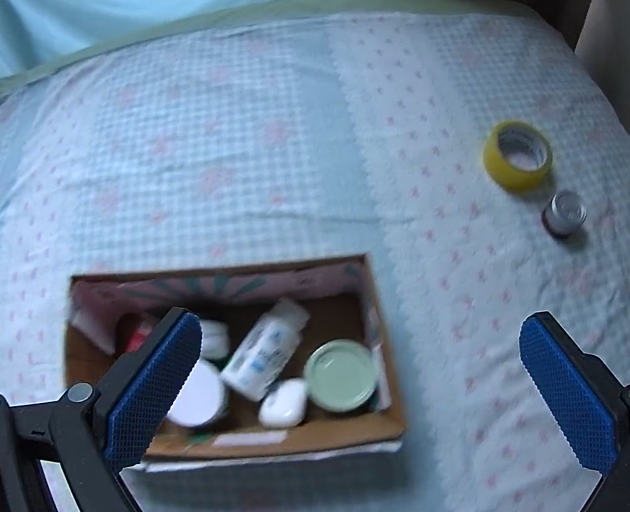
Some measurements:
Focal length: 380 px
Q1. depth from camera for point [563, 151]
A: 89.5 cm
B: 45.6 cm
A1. B

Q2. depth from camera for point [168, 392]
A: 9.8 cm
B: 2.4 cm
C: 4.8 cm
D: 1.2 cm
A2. A

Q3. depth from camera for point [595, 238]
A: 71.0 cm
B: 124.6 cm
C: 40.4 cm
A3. C

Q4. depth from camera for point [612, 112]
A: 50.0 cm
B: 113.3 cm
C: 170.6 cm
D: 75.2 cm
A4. A

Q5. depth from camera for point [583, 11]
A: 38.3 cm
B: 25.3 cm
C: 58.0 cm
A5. C

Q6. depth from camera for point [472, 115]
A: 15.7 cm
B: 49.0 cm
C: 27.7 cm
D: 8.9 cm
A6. B

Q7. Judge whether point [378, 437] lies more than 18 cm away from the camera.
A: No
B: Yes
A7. B

